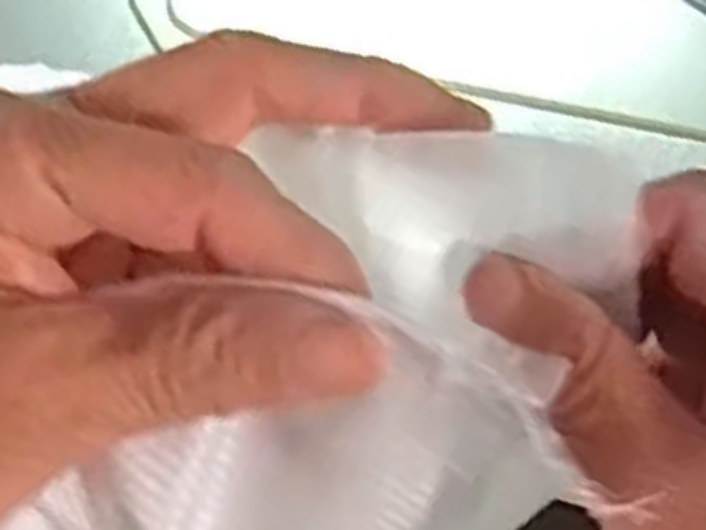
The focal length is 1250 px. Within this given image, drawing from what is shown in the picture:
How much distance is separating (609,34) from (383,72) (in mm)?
187

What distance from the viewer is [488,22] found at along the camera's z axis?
404mm

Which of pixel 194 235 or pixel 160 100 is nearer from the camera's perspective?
pixel 194 235

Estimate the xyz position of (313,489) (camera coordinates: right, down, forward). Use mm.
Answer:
(-7, 41, 230)

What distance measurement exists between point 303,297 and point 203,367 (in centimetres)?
1.9

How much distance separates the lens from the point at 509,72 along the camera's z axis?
1.296ft

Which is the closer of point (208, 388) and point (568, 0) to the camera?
point (208, 388)

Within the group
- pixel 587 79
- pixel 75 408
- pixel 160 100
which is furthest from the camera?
pixel 587 79

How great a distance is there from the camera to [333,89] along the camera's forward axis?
226mm

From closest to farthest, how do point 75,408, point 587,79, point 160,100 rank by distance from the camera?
1. point 75,408
2. point 160,100
3. point 587,79

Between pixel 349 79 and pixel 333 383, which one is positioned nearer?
pixel 333 383

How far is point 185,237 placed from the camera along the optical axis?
0.203 metres

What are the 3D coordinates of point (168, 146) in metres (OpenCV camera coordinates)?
(-0.029, -0.019, 0.203)

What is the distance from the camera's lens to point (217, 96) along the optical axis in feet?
0.733

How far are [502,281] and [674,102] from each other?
169mm

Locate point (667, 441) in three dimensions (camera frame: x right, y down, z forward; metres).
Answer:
(0.053, 0.030, 0.210)

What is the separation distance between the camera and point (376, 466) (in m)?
0.224

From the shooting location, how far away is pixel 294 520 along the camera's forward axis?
236 millimetres

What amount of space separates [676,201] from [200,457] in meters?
0.095

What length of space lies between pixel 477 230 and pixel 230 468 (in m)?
0.063

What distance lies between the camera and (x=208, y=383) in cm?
20.2

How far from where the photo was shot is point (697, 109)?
0.372 metres

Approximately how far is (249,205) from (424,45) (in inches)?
8.40
